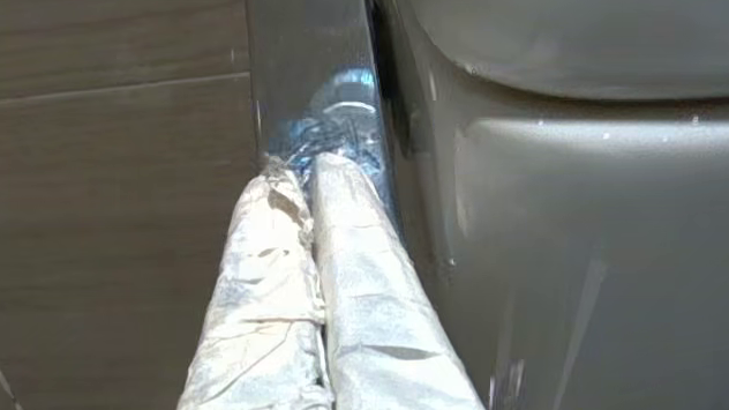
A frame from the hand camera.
[INFO] the surface at x=83, y=67 camera distance: 0.442 metres
[INFO] the surface at x=137, y=233 range from camera: 0.512 metres
[INFO] the surface at x=0, y=221 to the surface at x=95, y=187 dist: 0.076 metres
